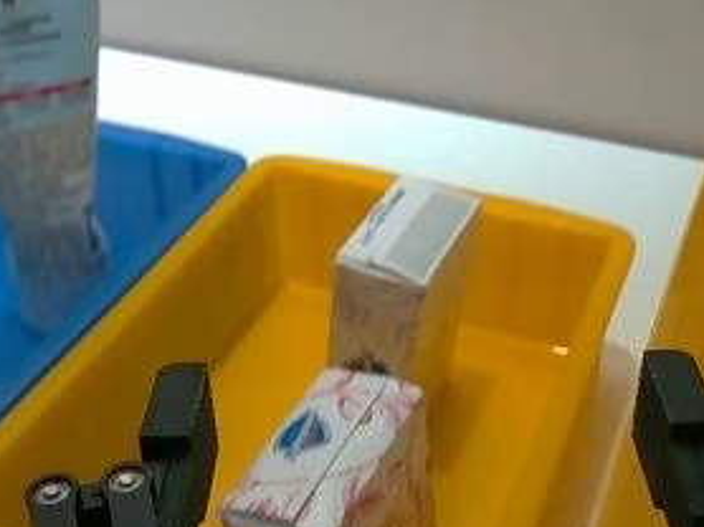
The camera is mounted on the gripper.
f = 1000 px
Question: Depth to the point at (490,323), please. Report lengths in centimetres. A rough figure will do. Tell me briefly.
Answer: Approximately 45 centimeters.

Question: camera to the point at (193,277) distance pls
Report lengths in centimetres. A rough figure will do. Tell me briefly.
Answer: Roughly 42 centimeters from the viewpoint.

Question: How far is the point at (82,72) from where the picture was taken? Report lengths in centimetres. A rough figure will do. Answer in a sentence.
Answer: That's 39 centimeters.

